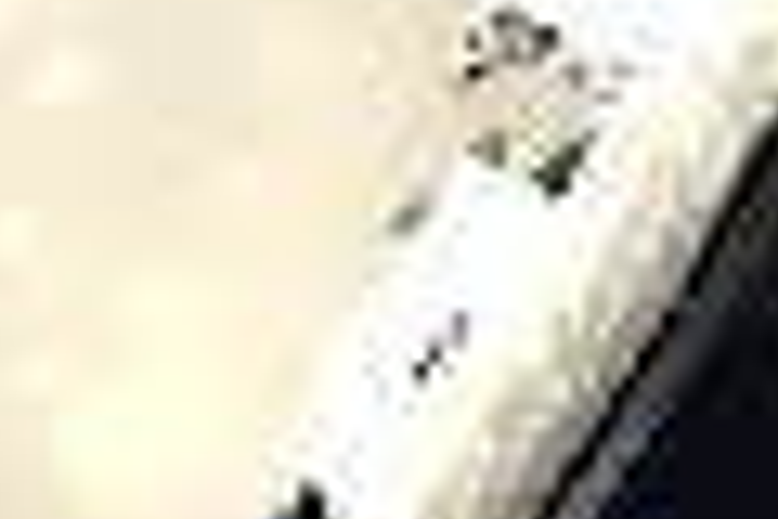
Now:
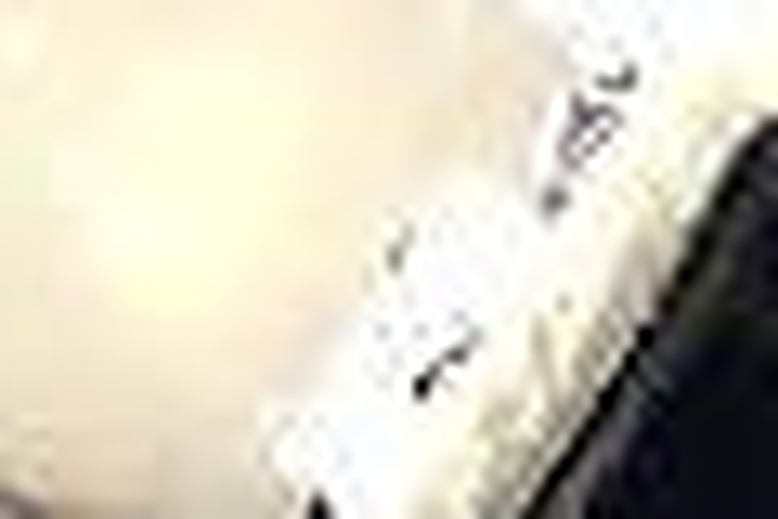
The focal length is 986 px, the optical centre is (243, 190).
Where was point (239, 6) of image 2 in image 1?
[154, 258]
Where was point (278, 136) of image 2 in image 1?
[188, 385]
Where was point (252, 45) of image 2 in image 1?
[166, 296]
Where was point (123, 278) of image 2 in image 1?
[38, 502]
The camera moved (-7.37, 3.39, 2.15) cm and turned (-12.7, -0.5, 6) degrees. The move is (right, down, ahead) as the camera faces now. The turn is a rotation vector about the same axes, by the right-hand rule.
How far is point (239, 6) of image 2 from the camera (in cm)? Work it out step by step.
Match in image 1: (154, 258)
Lens distortion: small
Without the rotation = (154, 258) rotated by (12.7, 0.5, -6) degrees = (158, 47)
Parallax in x = 158 − 239 = -81 px
Pixels from centre = 158 − 243 = -85 px
Depth = (focal length × move right − pixels from centre × move ahead) ÷ parallax = (986 × (-7.37) − (-85) × 2.15) ÷ (-81) = (-7266.82 − (-182.75)) ÷ (-81) = -7084.07 ÷ (-81) = 87.5 cm
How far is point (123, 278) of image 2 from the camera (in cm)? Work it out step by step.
Match in image 1: (38, 502)
Lens distortion: too large to triangulate
Depth ≈ 135.8 cm
